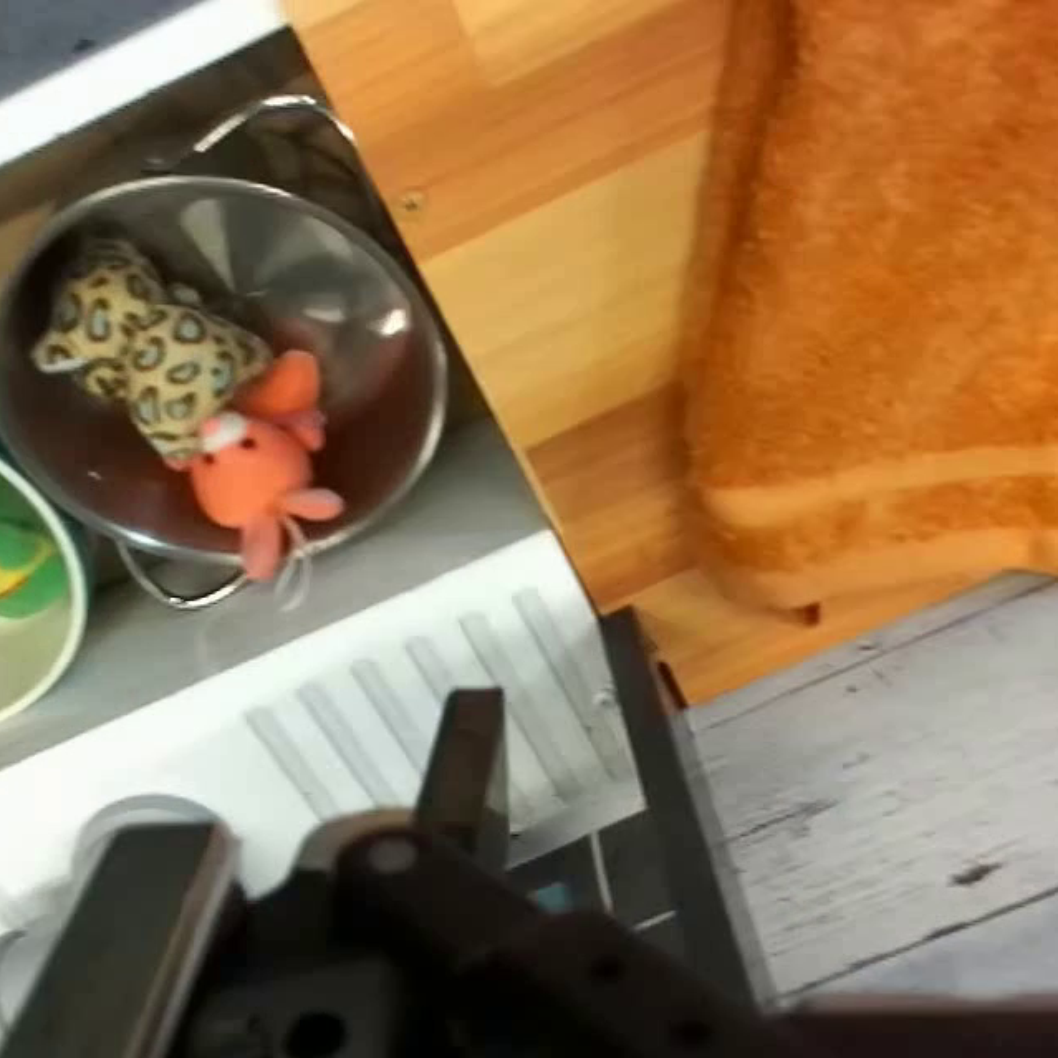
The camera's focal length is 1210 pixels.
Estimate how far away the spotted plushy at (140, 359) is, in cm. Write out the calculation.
Real span ≈ 4.5 cm
Opposite edges: (108, 404), (193, 288)
Span in the image = √((193 - 108)² + (404 - 288)²) = 144 px
Depth = focal length · real span / span in the image = 1210 · 4.5 / 144 = 37.8 cm
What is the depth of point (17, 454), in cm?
35.3
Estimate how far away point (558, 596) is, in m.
0.372
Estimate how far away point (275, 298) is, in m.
0.400
